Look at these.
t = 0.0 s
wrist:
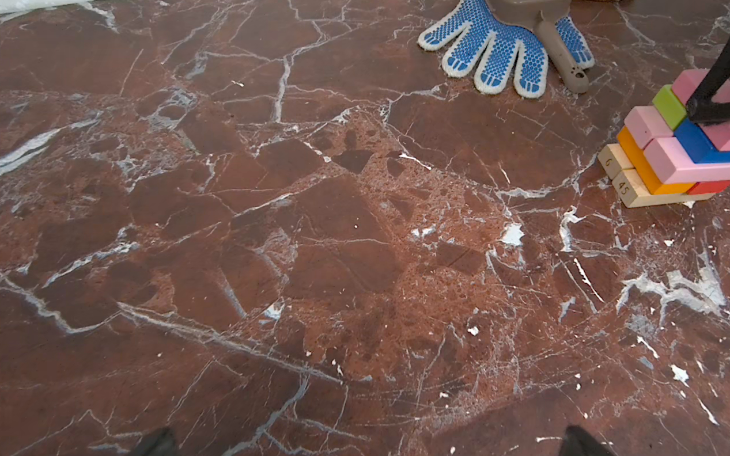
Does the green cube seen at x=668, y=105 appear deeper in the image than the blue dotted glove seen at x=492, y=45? no
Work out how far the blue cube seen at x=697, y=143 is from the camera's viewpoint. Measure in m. 0.265
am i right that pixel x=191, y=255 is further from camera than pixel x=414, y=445 yes
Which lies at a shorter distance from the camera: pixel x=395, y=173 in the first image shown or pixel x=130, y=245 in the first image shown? pixel x=130, y=245 in the first image shown
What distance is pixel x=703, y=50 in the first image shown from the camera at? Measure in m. 0.423
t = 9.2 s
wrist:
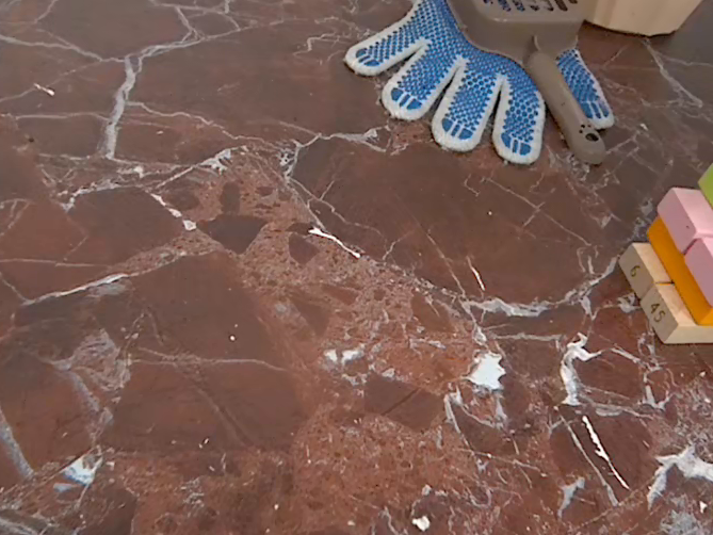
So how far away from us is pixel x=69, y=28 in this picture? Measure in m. 0.399
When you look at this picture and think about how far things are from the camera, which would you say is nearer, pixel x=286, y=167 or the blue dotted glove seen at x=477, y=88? pixel x=286, y=167
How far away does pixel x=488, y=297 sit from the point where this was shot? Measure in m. 0.352
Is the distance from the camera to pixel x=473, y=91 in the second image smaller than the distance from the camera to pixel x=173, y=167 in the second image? no
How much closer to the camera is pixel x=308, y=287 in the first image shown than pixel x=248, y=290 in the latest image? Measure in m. 0.068
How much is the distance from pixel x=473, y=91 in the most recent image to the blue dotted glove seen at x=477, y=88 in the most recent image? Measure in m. 0.005
